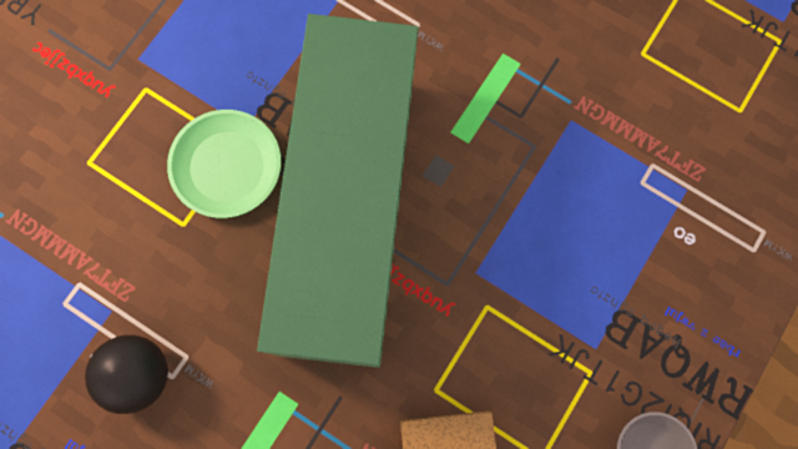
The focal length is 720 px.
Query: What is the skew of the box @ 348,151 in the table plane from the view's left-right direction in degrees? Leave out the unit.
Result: 84
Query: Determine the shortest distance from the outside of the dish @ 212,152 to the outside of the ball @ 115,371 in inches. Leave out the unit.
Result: 4.0
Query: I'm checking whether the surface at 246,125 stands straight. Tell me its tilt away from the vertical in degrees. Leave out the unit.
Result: 50
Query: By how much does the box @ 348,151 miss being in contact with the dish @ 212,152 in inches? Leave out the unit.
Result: 0.8
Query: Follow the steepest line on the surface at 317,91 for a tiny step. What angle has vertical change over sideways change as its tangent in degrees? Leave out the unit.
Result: 0
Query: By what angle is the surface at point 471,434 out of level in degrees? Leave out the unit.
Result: 0
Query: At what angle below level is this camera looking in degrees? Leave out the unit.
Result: 78
